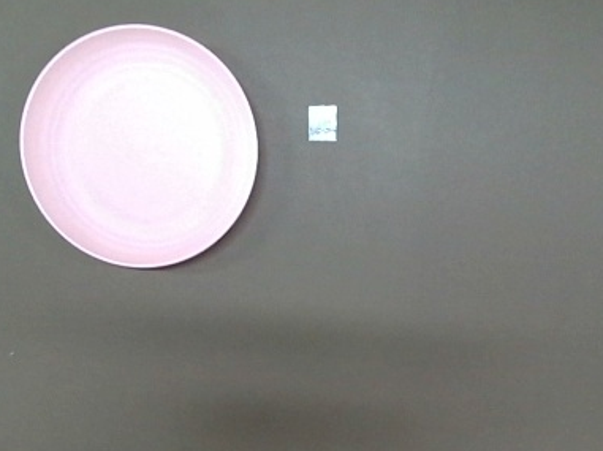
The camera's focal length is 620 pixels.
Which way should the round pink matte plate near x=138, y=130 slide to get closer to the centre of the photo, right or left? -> right
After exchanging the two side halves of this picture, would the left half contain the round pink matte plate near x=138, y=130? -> no
